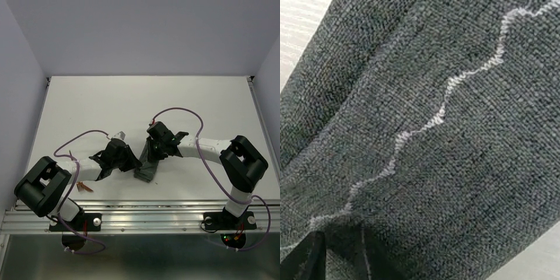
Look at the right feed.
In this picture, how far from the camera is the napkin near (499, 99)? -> 0.117 m.
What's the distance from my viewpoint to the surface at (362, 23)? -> Approximately 0.124 m.
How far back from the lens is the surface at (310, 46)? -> Looks like 0.129 m.
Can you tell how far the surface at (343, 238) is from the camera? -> The camera is 0.142 m from the surface at (343, 238).
